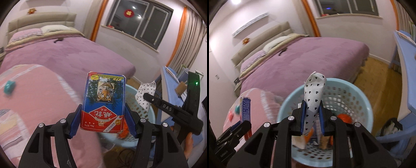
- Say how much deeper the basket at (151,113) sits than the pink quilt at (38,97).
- 12.5 cm.
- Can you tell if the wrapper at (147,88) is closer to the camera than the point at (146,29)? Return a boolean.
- True
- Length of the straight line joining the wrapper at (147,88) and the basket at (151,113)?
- 15.8 cm.
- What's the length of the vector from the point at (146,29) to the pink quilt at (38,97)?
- 208.9 cm.
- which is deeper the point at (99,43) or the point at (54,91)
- The point at (99,43).
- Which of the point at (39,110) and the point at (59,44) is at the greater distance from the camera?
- The point at (59,44).
